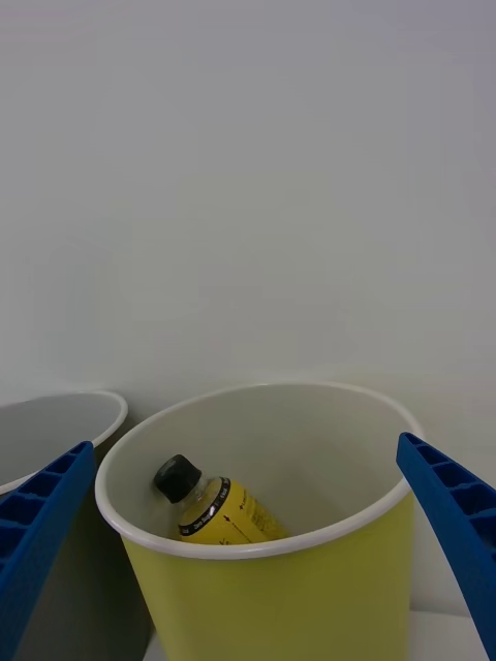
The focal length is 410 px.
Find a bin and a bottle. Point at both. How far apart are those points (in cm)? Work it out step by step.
Bin: at (279, 595), depth ≈ 18.3 cm
Bottle: at (222, 507), depth ≈ 24.6 cm
Offset in the image plane ≈ 3.2 cm
Depth offset = 24.6 - 18.3 = 6.3 cm
Distance = √(offset in the image plane² + depth offset²) = √(3.2² + 6.3²) = 7.1 cm
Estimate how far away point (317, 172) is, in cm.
31.1
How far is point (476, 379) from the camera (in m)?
0.317
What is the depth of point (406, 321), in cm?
32.0
